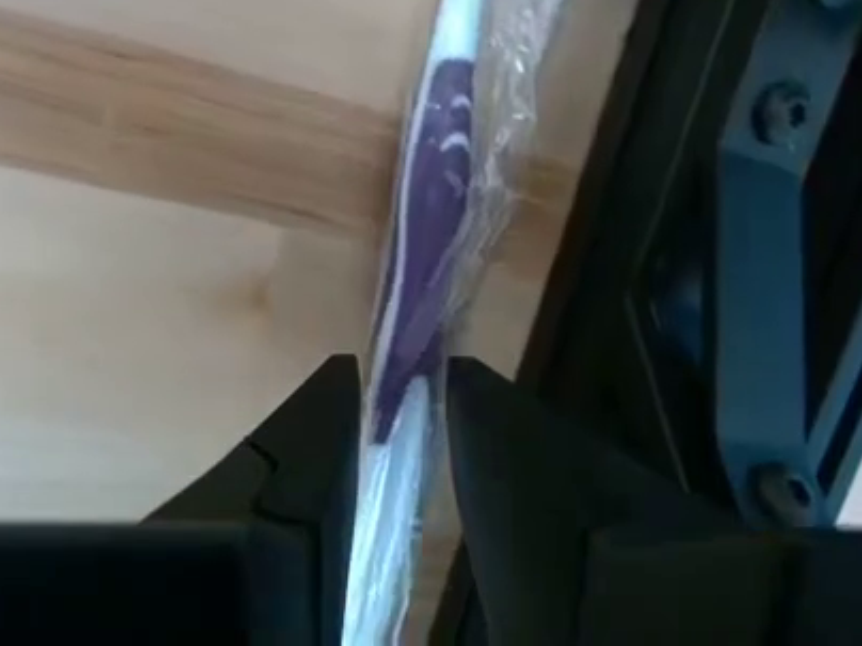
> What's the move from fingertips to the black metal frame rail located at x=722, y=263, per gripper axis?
right by 4.3 cm, then up by 2.2 cm, then back by 0.6 cm
